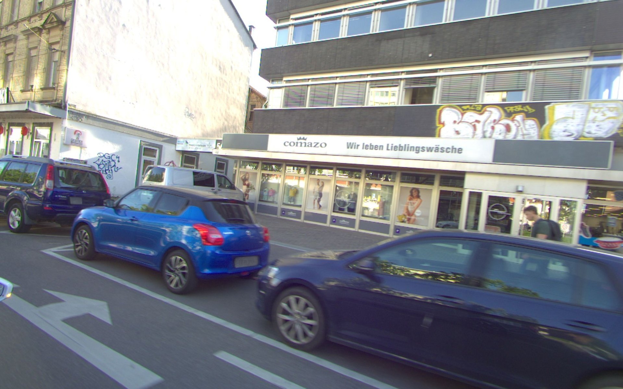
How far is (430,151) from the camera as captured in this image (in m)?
11.6

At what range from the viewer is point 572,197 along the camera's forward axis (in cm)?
961

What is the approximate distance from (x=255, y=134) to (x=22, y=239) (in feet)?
35.5

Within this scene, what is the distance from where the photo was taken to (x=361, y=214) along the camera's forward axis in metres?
14.4

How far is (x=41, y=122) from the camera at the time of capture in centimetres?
1599

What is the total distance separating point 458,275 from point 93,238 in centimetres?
582

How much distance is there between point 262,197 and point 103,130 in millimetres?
8765

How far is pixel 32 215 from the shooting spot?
22.8 feet

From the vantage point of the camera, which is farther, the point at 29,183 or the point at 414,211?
the point at 414,211

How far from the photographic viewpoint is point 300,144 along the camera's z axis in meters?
14.3

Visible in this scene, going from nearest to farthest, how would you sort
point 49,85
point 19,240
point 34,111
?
point 19,240, point 34,111, point 49,85

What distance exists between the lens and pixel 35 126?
1610cm

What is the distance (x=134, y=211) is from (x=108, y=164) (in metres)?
14.2

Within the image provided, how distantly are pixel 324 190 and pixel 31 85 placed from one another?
666 inches

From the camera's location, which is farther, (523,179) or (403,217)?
(403,217)

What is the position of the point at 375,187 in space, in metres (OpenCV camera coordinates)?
(2.82, -0.67, 14.43)

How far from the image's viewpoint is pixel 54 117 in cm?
1456

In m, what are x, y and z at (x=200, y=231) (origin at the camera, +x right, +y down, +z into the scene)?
(-1.57, 0.38, 4.45)

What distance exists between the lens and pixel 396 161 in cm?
1197

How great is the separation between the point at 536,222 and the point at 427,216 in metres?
6.79

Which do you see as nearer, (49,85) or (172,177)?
(172,177)

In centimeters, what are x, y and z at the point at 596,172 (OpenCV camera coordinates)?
(814, -85, 919)

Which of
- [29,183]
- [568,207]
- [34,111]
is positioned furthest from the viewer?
[34,111]
